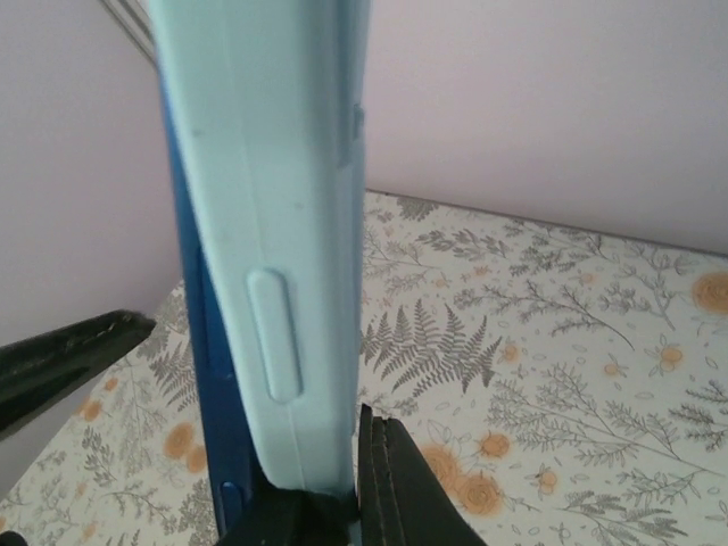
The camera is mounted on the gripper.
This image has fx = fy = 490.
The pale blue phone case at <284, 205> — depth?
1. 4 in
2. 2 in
2. 2 in
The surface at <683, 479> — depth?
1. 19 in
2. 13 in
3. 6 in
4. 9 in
2. 13 in
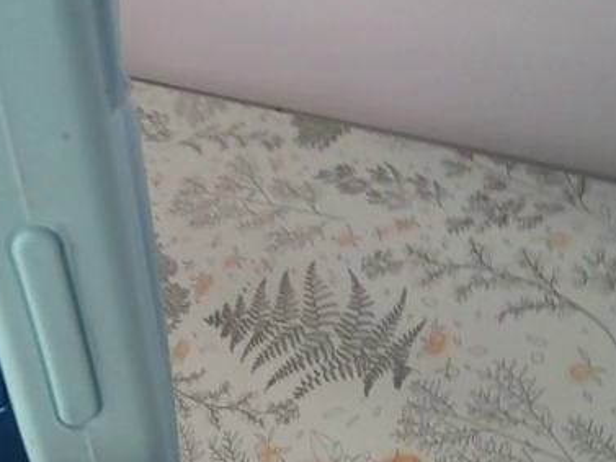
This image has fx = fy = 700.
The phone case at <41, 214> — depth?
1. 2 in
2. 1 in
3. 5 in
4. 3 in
1. 2 in
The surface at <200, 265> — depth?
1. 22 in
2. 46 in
1. 22 in
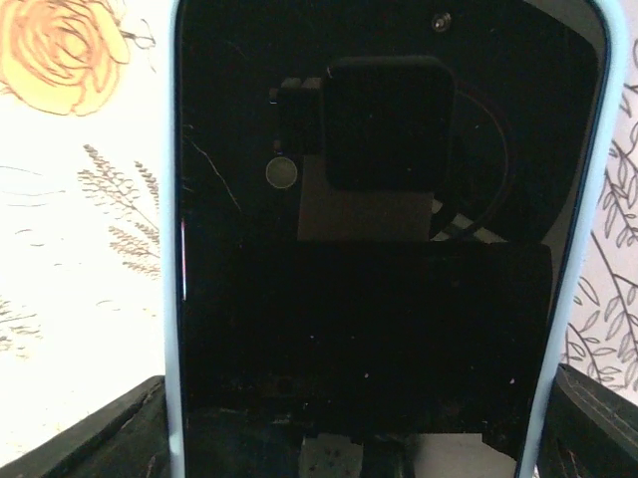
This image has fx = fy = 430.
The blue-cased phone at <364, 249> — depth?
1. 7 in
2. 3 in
2. 3 in
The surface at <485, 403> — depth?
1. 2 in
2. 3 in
2. 3 in
